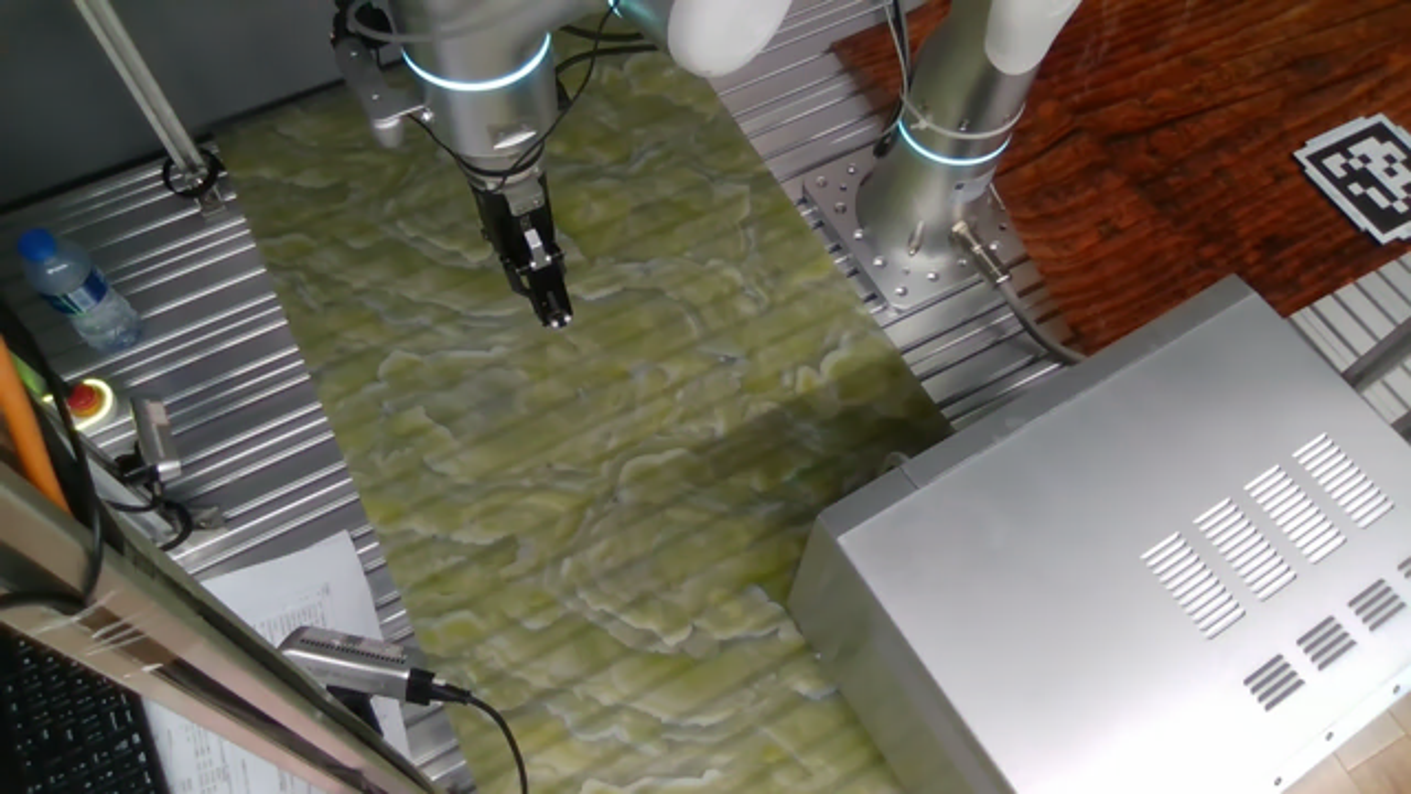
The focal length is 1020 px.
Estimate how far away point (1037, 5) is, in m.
0.883
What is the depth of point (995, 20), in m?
0.903
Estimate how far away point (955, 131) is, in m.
1.042
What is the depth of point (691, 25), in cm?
61.3
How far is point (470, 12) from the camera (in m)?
0.620
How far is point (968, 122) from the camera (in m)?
1.028
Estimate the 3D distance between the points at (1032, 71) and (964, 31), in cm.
9.0
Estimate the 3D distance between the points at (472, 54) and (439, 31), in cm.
2.5
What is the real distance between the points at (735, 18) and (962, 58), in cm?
42.8
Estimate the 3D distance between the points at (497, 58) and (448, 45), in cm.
3.2
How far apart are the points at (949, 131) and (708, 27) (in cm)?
50.1
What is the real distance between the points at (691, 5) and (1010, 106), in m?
0.522
